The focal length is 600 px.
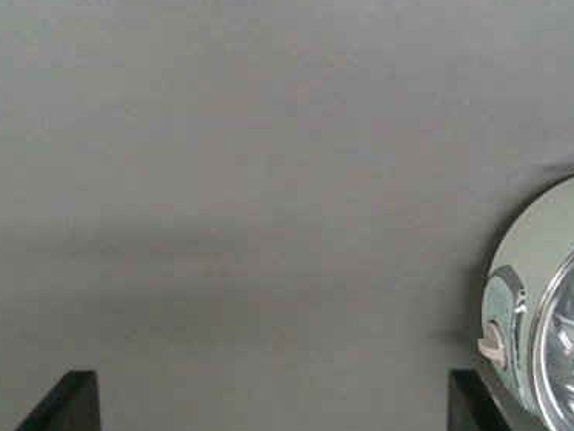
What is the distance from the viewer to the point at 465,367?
600mm

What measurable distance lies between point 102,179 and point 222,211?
11.8 cm

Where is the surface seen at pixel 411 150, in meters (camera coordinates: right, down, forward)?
(0.116, -0.061, 0.548)

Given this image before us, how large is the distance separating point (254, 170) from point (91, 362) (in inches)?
10.31

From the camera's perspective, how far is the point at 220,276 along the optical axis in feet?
1.929

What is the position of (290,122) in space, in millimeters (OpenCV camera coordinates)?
(3, -86, 547)

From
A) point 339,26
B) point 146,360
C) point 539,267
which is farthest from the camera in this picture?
point 146,360

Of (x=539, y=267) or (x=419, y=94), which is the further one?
(x=419, y=94)

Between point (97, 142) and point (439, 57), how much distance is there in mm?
325

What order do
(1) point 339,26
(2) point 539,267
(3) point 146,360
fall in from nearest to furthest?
1. (2) point 539,267
2. (1) point 339,26
3. (3) point 146,360

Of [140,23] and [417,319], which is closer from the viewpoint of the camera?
[140,23]

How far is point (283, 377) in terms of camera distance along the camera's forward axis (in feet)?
2.007

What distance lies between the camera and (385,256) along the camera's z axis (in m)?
0.575

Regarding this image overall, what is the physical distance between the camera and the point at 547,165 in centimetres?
54.6

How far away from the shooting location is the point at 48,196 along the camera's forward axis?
1.891 feet

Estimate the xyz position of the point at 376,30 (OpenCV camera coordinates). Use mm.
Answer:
(80, -166, 523)

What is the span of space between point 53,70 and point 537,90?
0.445 metres

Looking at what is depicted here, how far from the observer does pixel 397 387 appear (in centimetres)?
60.9

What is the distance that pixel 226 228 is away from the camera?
576 mm

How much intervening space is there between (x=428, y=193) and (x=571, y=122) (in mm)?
145

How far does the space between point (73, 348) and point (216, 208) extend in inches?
8.28

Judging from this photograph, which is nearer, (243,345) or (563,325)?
(563,325)

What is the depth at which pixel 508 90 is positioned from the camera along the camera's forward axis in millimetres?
530
